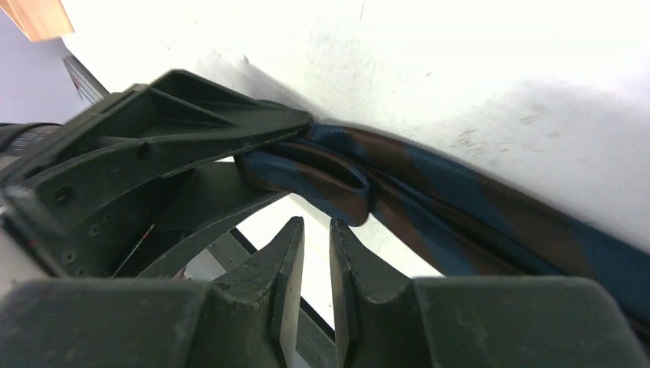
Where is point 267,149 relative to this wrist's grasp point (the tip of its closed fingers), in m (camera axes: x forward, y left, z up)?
(0.029, 0.026, 0.037)

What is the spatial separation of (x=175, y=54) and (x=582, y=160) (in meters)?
0.277

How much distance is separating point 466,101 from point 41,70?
2.563ft

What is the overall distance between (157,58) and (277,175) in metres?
0.209

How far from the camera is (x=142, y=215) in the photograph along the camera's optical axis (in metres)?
0.170

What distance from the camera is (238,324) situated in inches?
1.84

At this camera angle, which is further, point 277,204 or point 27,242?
point 277,204

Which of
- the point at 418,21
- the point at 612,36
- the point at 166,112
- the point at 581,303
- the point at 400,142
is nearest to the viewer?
the point at 581,303

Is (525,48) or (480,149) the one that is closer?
(525,48)

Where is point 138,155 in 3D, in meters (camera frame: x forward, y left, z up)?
(0.137, 0.076, 0.012)

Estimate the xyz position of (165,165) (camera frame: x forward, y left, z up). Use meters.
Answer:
(0.145, 0.069, 0.008)

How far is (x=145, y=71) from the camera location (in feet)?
1.125

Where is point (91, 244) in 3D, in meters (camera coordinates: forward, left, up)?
(0.143, 0.100, -0.027)

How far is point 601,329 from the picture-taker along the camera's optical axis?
1.19 inches

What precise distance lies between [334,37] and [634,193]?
0.387ft

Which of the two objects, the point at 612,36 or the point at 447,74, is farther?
the point at 447,74

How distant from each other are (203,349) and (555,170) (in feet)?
0.374

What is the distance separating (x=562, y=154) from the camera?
0.102 meters

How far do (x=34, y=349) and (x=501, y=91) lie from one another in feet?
0.399

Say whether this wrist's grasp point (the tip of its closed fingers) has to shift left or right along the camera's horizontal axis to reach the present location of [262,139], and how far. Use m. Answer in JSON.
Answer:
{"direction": "left", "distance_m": 0.027}

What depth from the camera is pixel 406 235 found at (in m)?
0.153

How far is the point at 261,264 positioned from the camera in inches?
3.54

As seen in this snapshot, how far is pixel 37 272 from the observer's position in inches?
5.10

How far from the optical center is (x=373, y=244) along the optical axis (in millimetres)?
199

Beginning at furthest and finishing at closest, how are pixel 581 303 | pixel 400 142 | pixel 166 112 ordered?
pixel 166 112 > pixel 400 142 > pixel 581 303

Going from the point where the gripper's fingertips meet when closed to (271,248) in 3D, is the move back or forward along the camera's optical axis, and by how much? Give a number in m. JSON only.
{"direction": "back", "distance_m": 0.045}

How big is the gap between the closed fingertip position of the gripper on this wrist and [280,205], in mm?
120
